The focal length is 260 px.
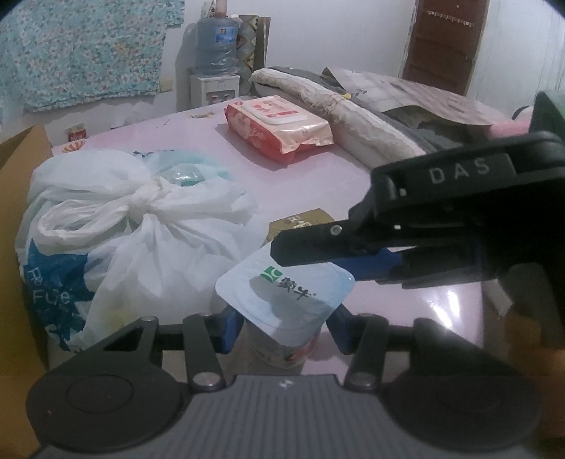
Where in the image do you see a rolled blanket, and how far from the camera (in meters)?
[352, 116], 0.378 meters

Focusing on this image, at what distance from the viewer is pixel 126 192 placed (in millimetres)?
150

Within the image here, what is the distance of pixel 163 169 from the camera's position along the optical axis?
0.190 metres

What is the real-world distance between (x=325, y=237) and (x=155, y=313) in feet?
0.322

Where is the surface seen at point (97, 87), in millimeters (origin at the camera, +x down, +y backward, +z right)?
(-969, -1101, -1153)

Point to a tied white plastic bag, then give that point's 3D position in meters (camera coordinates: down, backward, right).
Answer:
(140, 226), at (-0.012, -0.147, -0.090)

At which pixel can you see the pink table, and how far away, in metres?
(198,142), 0.406 metres

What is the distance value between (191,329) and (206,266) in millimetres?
72

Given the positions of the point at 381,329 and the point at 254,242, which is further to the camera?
the point at 254,242

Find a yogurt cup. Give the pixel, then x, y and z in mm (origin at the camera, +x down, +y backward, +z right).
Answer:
[282,339], at (41, -113, -2)

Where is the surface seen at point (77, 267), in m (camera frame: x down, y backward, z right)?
(0.012, -0.118, -0.119)

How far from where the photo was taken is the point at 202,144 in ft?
1.312

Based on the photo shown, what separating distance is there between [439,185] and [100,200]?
0.181 m

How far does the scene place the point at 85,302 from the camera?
0.394 ft

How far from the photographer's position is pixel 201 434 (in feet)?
0.139

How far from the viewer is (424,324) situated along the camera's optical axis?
0.089m

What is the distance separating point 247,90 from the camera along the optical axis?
1550 mm

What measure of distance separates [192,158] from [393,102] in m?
0.460

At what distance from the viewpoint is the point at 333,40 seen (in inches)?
65.38

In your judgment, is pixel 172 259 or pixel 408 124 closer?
pixel 172 259

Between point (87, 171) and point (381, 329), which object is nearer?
point (381, 329)
